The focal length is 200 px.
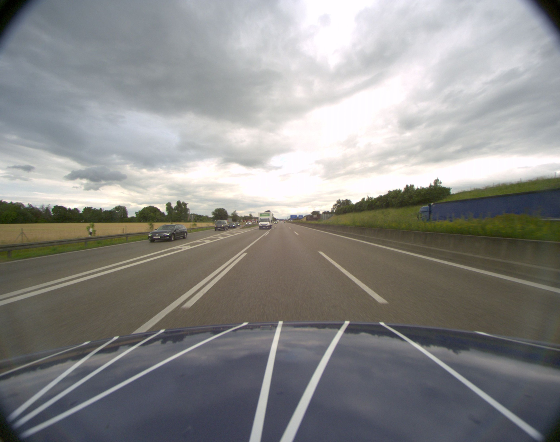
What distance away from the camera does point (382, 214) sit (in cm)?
7092

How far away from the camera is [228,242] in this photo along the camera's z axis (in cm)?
1620

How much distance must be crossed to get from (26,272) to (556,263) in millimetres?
15943

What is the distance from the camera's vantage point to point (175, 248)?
13.0m

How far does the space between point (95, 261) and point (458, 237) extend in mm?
15200

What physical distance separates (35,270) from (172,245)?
23.8ft

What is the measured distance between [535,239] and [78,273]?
1421cm

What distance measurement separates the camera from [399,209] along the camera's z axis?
217ft

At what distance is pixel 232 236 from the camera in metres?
22.1

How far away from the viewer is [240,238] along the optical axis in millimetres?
19065

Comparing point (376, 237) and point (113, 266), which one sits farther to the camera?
point (376, 237)

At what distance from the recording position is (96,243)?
15.4m

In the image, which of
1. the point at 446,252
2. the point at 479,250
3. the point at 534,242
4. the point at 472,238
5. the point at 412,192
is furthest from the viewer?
the point at 412,192

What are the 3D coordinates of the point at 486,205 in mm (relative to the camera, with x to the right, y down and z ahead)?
(19669, -1710, 18853)

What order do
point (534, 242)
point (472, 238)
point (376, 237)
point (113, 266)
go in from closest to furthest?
point (534, 242)
point (472, 238)
point (113, 266)
point (376, 237)

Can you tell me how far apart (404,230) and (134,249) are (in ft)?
53.2

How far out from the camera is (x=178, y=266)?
7.52 meters

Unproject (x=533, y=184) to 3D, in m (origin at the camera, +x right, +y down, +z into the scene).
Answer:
(44.65, -6.82, 34.75)

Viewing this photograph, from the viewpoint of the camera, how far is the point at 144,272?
6.78 metres

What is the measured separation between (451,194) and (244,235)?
58.6 metres

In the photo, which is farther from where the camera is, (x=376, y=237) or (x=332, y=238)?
(x=332, y=238)

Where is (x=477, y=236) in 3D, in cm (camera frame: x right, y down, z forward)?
(661, 44, 663)

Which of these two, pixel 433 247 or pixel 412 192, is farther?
pixel 412 192
